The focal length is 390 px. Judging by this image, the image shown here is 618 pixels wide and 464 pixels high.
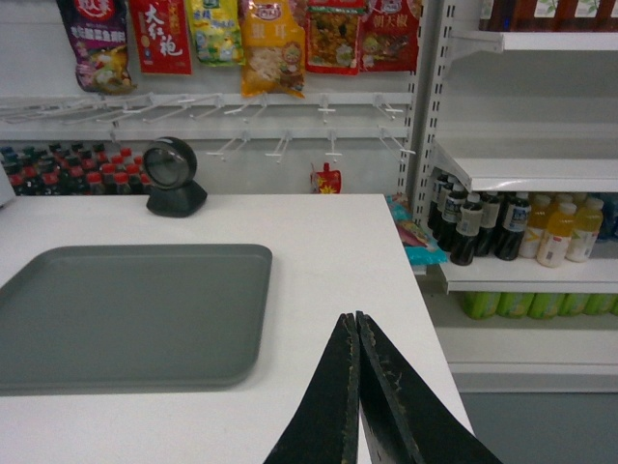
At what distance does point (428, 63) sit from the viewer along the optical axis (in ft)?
3.604

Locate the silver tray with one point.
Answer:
(130, 313)

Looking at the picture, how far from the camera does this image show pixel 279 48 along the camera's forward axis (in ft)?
3.317

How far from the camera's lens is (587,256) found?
43.70 inches

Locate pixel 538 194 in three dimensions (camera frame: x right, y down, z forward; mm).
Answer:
(618, -122, 1072)

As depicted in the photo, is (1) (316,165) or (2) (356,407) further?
(1) (316,165)

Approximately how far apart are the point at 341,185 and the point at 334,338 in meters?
1.168

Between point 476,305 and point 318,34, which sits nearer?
point 318,34

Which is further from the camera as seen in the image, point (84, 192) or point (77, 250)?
point (84, 192)

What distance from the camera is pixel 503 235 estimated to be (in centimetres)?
110.1

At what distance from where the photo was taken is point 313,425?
0.212 ft

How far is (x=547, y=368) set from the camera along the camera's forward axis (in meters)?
1.154

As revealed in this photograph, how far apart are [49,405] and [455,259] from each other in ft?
3.268

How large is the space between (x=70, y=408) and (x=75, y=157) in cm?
92.7

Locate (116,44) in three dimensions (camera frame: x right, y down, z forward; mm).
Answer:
(-513, -501, 1000)

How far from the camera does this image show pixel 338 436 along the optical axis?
63 mm

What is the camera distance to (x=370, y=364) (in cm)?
8.1

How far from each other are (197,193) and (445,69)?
795mm
